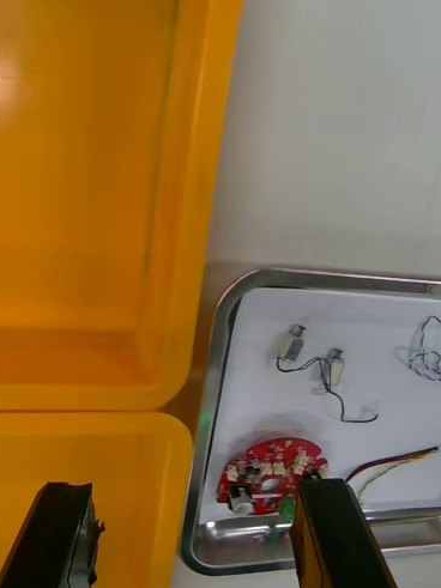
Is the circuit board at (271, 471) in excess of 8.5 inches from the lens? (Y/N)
Y

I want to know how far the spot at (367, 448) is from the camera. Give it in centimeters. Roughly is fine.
About 42 centimeters

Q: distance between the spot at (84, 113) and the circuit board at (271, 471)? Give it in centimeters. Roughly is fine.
About 29 centimeters

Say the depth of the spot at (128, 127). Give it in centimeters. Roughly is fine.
About 28 centimeters

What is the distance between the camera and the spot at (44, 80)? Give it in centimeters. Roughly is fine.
About 26 centimeters

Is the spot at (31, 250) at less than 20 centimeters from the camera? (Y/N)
N

